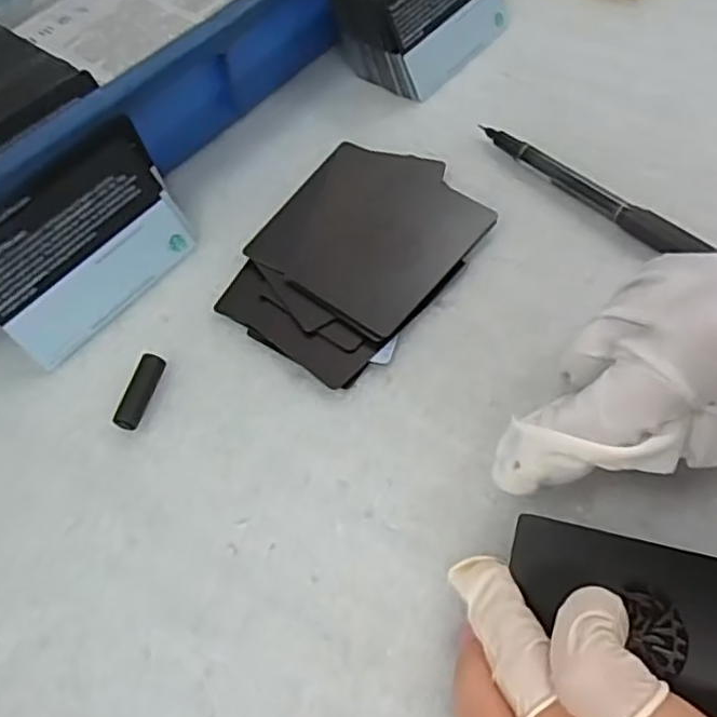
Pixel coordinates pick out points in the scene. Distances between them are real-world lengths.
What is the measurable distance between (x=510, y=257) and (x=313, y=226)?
0.296 feet

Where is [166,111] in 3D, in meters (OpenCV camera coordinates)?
(-0.091, -0.117, 0.330)

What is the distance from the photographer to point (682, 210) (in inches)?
12.40

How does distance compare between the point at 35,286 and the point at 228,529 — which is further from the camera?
the point at 35,286

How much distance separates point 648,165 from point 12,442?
31.0cm

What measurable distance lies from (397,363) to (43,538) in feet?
0.48

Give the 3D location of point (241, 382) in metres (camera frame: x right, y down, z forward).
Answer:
(-0.047, 0.010, 0.283)

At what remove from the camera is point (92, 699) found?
225 mm

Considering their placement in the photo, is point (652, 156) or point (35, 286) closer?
point (35, 286)

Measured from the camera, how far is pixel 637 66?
1.203ft

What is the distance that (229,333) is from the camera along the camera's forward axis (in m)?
0.29

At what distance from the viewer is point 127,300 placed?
0.31 meters

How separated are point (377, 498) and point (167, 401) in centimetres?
9.5

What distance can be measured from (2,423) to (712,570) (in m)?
0.27

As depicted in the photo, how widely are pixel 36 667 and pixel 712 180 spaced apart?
346mm

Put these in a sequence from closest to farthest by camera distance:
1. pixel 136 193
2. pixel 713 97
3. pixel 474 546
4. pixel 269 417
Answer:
pixel 474 546 → pixel 269 417 → pixel 136 193 → pixel 713 97

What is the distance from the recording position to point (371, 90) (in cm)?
37.3

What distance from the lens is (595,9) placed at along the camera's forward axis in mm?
403

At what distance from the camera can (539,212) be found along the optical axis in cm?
32.0

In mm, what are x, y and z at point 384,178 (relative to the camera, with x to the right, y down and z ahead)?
(13, -86, 328)

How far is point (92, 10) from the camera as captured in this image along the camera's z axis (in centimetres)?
42.4

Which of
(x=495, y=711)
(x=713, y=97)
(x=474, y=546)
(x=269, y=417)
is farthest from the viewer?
(x=713, y=97)

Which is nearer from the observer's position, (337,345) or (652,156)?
(337,345)
